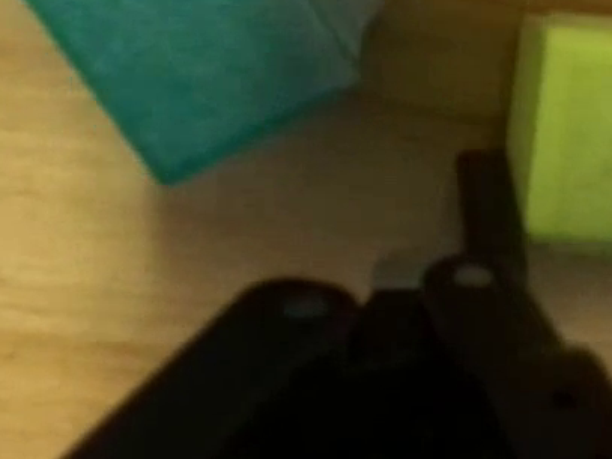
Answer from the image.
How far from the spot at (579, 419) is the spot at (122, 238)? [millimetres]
103
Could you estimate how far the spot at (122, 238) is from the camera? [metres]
0.182
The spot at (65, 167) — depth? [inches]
7.0
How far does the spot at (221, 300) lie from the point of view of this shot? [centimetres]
18.5
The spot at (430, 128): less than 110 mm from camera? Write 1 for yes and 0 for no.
0
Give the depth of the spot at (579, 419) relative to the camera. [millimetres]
94
